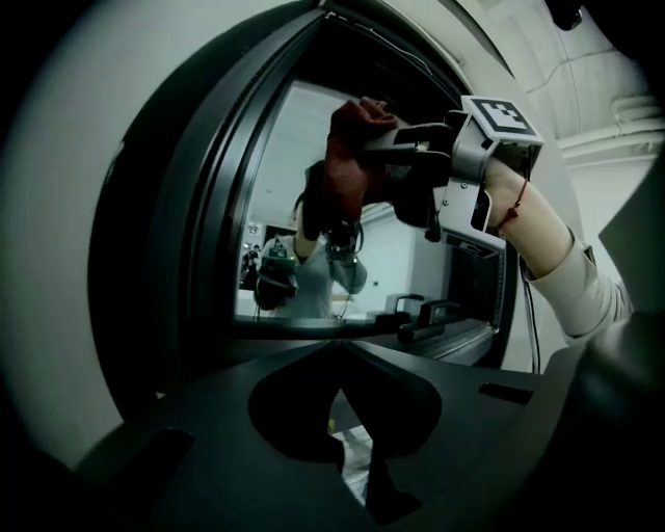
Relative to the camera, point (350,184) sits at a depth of 16 centimetres.
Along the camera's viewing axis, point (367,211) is 328 centimetres out.
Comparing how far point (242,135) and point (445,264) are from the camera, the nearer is point (242,135).
